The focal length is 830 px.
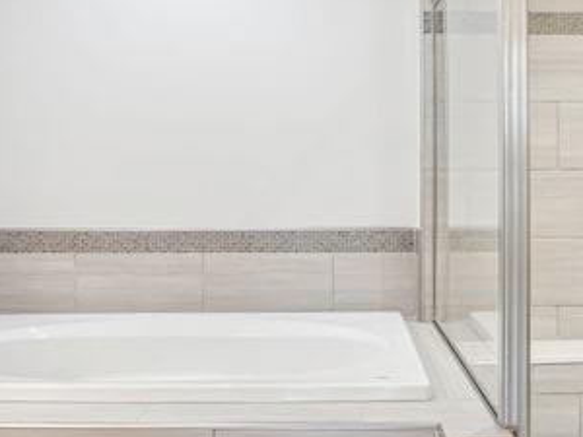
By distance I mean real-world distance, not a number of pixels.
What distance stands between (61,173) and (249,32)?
3.16ft

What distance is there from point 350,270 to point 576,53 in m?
1.69

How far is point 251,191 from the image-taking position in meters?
3.46

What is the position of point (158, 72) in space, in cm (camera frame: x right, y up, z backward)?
(-53, 59, -347)

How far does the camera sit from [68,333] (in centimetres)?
328

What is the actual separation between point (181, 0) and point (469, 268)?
5.60 feet

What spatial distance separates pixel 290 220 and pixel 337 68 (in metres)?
0.65

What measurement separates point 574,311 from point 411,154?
1.54 meters

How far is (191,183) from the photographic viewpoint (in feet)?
11.4

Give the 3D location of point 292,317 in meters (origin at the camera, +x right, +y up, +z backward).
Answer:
(0.01, -0.39, -3.31)

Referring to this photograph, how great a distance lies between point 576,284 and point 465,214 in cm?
69

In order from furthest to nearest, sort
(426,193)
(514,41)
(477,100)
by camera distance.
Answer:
(426,193)
(477,100)
(514,41)

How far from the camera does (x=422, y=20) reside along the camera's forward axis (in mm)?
3308

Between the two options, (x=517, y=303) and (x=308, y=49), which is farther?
(x=308, y=49)

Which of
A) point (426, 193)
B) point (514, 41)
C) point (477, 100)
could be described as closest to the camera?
point (514, 41)

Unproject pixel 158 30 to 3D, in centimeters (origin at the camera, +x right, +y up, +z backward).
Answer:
(-53, 77, -347)

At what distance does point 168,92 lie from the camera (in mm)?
3474

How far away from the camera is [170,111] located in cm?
348

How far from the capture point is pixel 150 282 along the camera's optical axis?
11.5 ft

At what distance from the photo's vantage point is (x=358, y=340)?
3.07m

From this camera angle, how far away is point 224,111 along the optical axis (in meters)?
3.46
